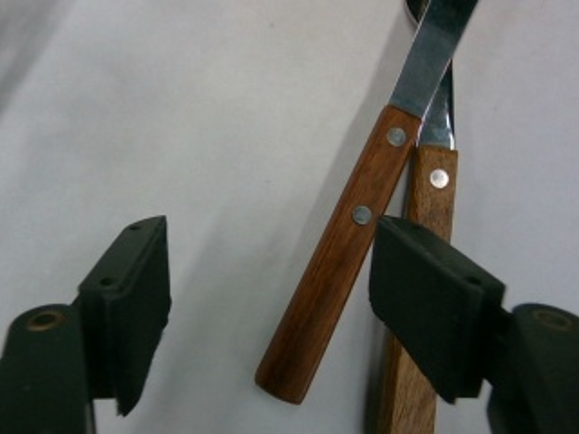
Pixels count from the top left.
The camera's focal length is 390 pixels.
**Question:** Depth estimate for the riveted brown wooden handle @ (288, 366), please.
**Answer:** 12 cm

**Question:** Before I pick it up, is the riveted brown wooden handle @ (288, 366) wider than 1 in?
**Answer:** no

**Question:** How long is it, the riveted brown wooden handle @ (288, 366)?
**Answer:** 10 cm

